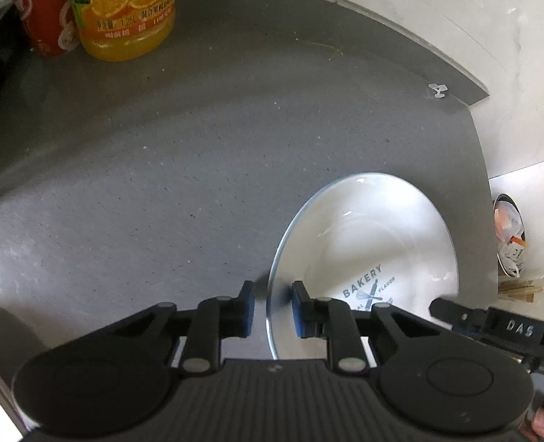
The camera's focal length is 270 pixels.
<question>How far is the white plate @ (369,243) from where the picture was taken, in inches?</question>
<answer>About 7.5 inches</answer>
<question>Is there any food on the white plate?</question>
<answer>No, there is no food visible on the white plate.</answer>
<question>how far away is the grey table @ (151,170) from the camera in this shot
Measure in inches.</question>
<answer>About 6.4 inches</answer>
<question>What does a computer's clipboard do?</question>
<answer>It temporarily holds text or other data that has been copied or cut so it can be pasted elsewhere.</answer>
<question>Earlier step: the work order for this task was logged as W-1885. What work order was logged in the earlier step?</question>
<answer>The work order logged was W-1885.</answer>
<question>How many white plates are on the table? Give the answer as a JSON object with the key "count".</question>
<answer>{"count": 1}</answer>
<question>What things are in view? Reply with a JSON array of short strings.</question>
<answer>["white plate", "grey table", "black gripper", "yellow container", "red container"]</answer>
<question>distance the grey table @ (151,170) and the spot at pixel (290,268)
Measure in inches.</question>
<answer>About 4.3 inches</answer>
